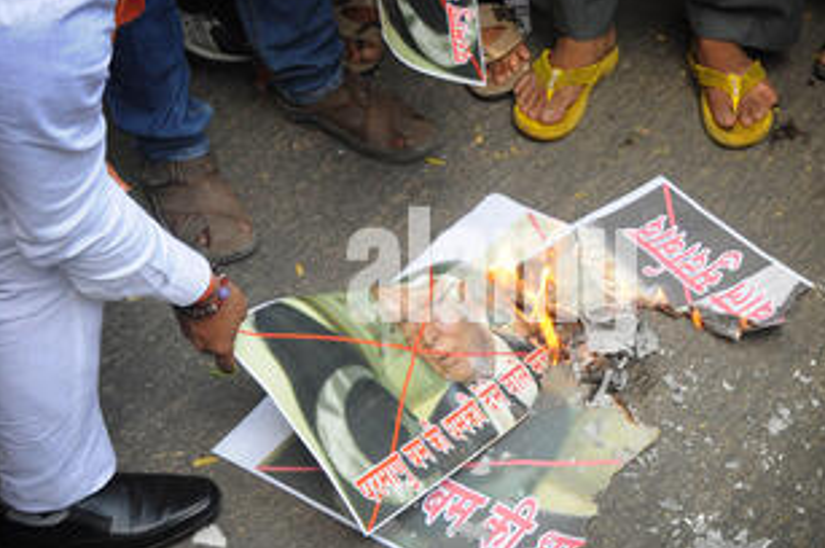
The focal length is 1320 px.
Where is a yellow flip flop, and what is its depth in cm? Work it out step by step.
Location: (562, 81)
Edge pixels: (525, 132), (614, 49)
Size in pixels = √((614 − 525)² + (132 − 49)²) = 122 px
Real size ≈ 18.0 cm
Distance = focal length × real size / size in pixels = 1320 × 18.0 / 122 = 194.8 cm
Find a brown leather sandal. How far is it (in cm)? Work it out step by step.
Location: (369, 122)
Edge pixels: (272, 89), (436, 143)
Size in pixels = √((436 − 272)² + (143 − 89)²) = 173 px
Real size ≈ 24.9 cm
Distance = focal length × real size / size in pixels = 1320 × 24.9 / 173 = 190.0 cm
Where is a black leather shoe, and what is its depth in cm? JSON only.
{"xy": [108, 519], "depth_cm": 154.5}
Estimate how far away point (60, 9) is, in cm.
113.0
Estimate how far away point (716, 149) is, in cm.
193.4
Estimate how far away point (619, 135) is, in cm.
194.9
